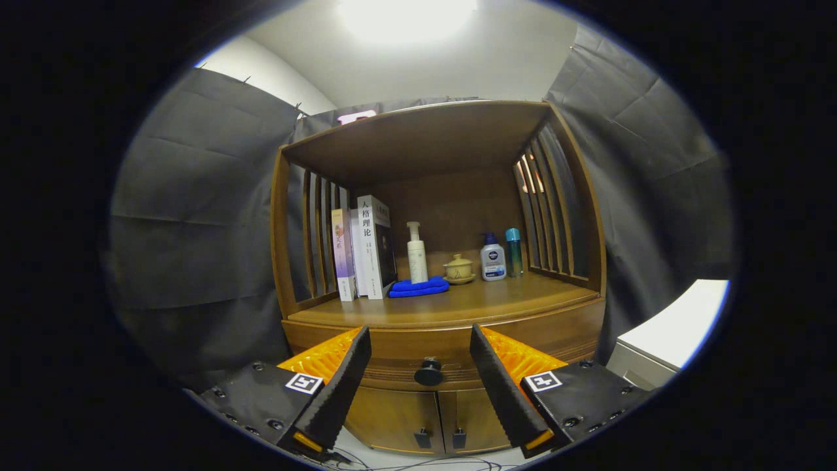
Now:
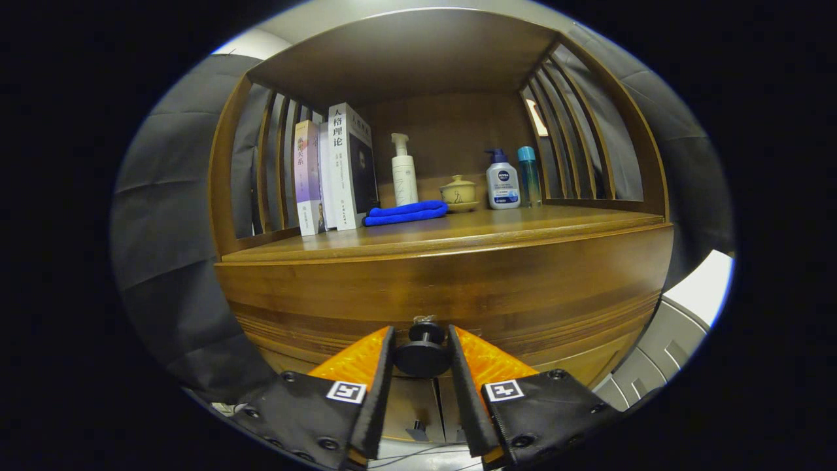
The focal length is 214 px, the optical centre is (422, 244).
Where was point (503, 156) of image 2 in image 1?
[493, 238]
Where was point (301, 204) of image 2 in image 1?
[341, 279]
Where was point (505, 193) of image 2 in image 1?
[494, 269]
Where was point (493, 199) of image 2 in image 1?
[485, 273]
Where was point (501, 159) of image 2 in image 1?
[492, 241]
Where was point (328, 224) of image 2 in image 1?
[360, 292]
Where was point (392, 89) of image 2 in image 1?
[405, 173]
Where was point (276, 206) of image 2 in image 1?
[320, 275]
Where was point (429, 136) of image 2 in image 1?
[436, 217]
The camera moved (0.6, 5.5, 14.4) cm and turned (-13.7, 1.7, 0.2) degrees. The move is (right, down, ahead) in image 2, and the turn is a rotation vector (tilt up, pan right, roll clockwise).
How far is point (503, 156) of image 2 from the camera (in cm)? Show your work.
Same point in image 1: (493, 238)
Lens distortion: too large to triangulate
Depth ~ 37.6 cm
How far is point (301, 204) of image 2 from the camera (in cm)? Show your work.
Same point in image 1: (341, 279)
Lens distortion: too large to triangulate
Depth ~ 31.5 cm
